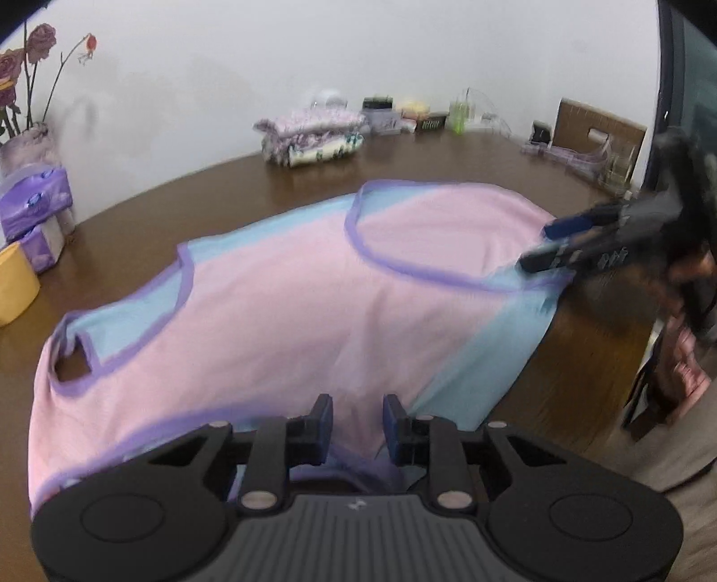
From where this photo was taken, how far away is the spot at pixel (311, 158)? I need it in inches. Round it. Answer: 21 inches, roughly.
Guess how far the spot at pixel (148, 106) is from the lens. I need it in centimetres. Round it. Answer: Somewhere near 48 centimetres.
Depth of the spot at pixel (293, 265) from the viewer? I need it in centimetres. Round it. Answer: Approximately 28 centimetres.
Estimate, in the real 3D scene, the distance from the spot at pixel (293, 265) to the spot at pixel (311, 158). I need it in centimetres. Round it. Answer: Roughly 35 centimetres.
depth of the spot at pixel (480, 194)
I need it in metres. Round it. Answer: Roughly 0.41 metres.
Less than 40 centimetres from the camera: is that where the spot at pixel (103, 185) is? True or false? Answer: False
